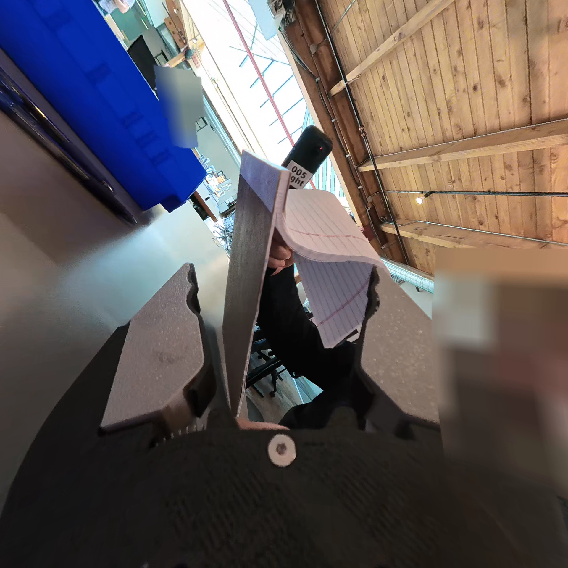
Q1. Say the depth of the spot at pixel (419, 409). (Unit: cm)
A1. The spot at pixel (419, 409) sits about 6.1 cm away.

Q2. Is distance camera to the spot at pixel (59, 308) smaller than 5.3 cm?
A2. No.

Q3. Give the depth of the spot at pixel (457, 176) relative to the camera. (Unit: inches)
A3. Maybe 118.9 in.

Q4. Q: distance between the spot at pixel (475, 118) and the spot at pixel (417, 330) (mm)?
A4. roughly 3512 mm

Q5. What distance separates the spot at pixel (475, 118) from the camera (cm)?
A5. Approximately 245.9 cm.

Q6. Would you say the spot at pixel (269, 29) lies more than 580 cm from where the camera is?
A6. No.

